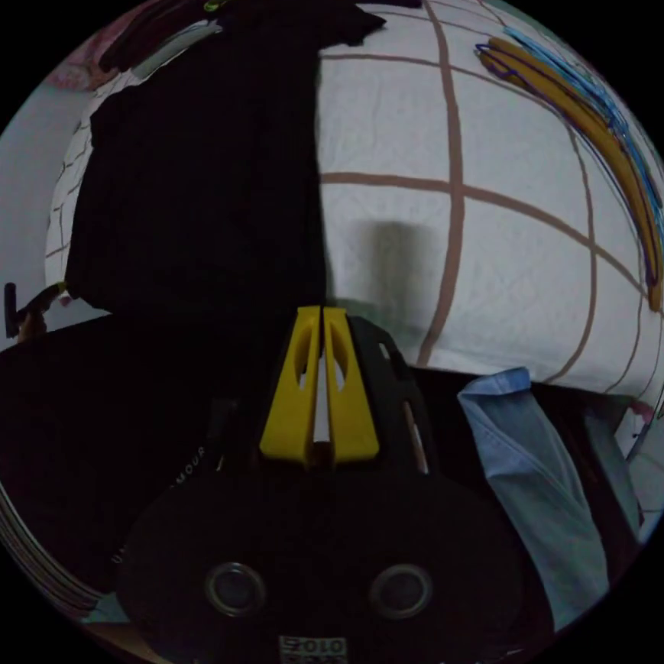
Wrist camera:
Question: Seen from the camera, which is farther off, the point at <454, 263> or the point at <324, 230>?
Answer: The point at <324, 230>

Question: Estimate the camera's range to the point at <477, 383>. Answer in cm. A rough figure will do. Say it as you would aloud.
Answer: Twenty-eight centimetres

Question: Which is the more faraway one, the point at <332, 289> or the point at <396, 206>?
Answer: The point at <332, 289>

